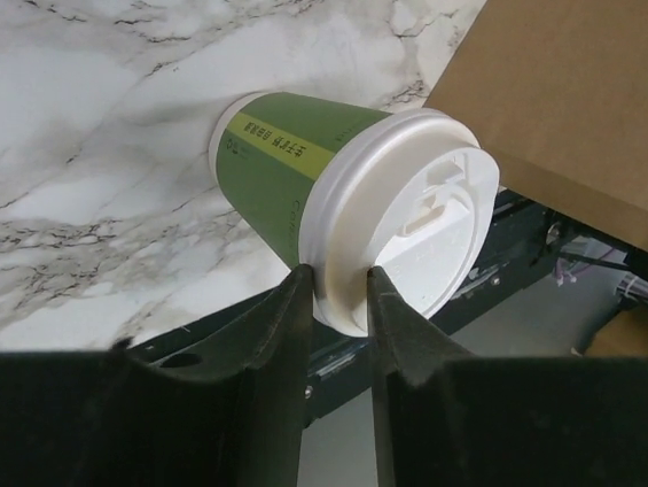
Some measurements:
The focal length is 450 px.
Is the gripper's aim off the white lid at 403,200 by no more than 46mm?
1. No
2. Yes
2.
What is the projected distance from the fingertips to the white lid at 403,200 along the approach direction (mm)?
9mm
